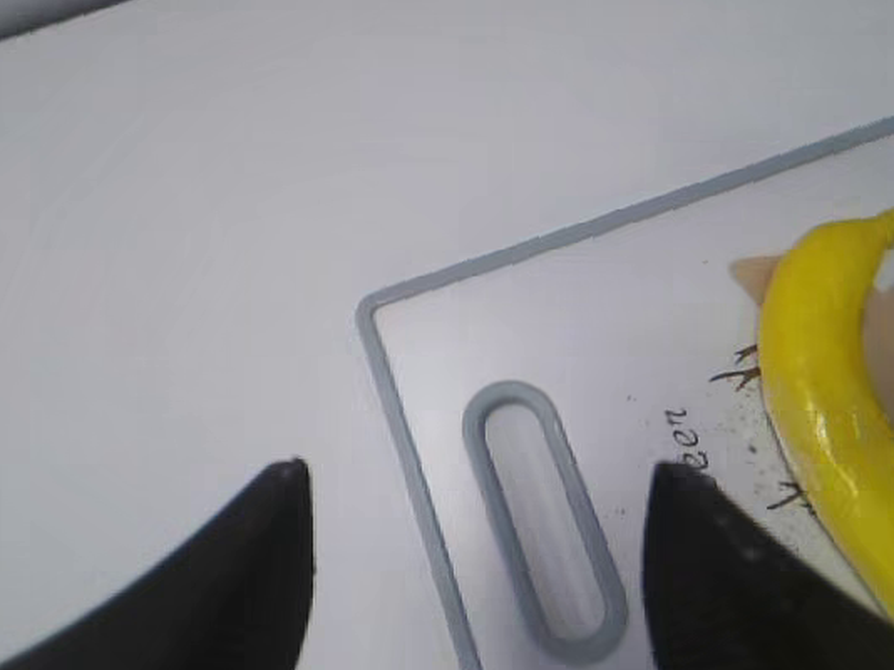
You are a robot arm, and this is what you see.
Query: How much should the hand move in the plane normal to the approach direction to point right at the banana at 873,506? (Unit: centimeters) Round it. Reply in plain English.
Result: You'd move 14 centimetres right and 10 centimetres down.
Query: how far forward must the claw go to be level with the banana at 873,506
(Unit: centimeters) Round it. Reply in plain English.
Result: 15 centimetres or so.
